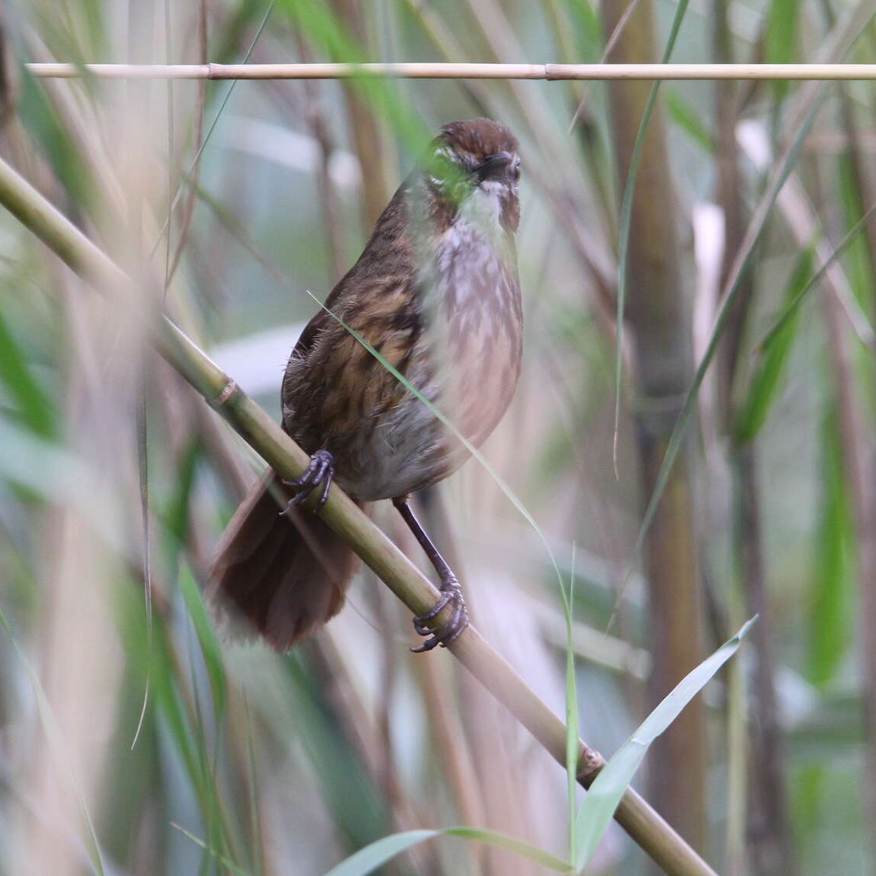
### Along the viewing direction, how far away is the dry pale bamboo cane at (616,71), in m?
0.556 metres

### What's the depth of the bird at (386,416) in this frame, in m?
0.679 metres

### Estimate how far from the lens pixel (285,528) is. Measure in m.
0.686 metres

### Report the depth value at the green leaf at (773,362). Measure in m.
0.703 metres

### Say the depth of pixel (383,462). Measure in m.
0.687 metres

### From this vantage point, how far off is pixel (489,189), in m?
0.671 metres

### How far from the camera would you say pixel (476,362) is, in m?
0.641 metres

